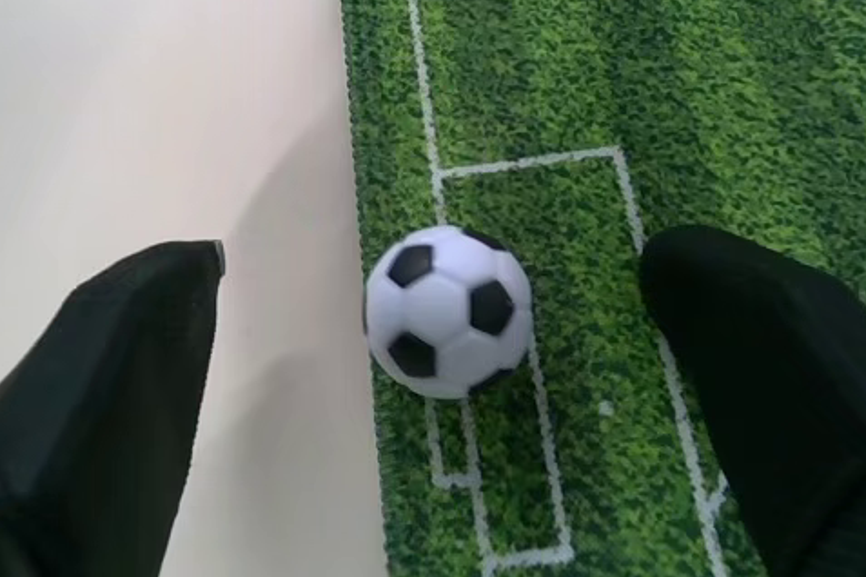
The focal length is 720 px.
* **the soccer ball est. width:** 2 cm
* **camera depth of the soccer ball:** 9 cm
